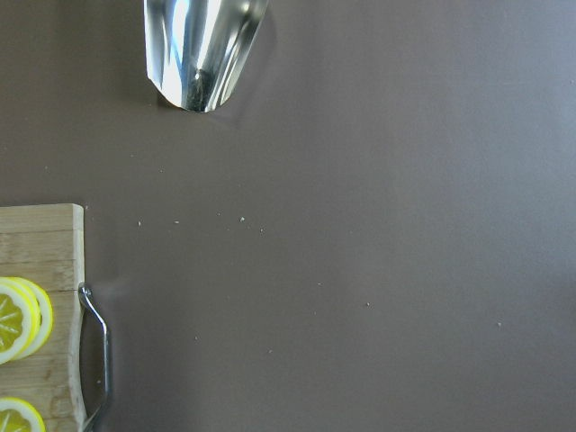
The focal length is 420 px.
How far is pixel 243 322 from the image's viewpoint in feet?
1.071

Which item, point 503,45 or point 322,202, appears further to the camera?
point 503,45

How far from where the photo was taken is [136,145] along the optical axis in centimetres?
33.7

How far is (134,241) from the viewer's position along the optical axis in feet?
1.078

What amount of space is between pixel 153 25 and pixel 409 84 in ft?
0.699

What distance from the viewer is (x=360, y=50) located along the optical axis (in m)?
0.358

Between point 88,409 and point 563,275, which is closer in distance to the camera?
point 88,409

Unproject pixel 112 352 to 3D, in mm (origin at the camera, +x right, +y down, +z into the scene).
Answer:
(-135, 105, 317)

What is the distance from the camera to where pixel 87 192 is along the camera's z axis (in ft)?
1.085

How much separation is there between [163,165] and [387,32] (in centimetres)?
22.2

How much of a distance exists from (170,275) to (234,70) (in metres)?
0.169

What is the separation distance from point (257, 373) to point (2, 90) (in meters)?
0.306

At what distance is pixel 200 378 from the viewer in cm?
32.0

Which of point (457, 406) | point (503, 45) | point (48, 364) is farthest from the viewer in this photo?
point (503, 45)

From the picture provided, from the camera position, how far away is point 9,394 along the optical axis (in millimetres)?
294

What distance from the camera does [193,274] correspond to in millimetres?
329

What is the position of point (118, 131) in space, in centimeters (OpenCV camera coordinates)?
(-13.8, -6.7, 33.8)

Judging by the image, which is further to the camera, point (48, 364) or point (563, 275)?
point (563, 275)

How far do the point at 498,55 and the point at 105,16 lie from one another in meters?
0.339

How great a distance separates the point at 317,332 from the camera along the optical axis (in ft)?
1.080

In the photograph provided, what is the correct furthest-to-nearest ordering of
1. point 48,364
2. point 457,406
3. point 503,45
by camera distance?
point 503,45 > point 457,406 > point 48,364

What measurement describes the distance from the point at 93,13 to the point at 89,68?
4.8cm

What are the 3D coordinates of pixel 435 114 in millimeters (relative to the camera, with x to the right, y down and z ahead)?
(125, -85, 356)
